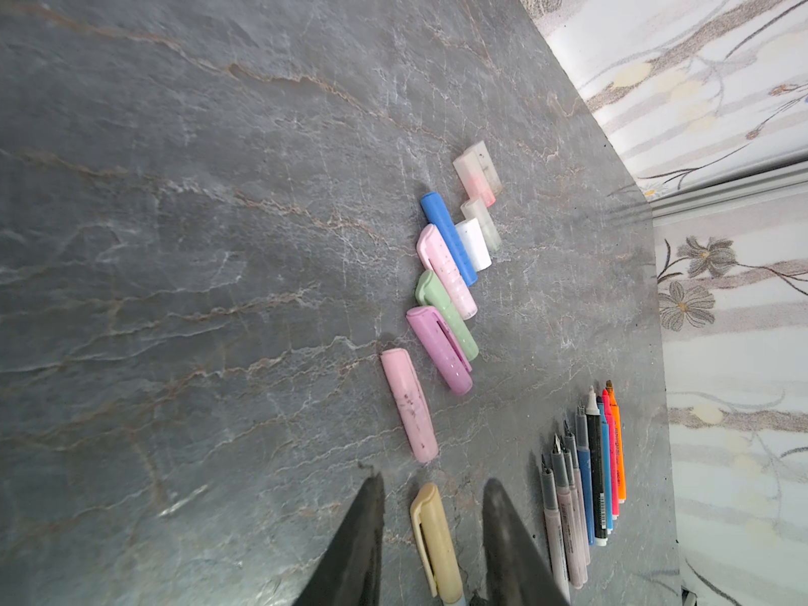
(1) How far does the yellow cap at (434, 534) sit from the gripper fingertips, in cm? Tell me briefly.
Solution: Distance from the claw tips to the yellow cap at (434, 534) is estimated at 9.5 cm.
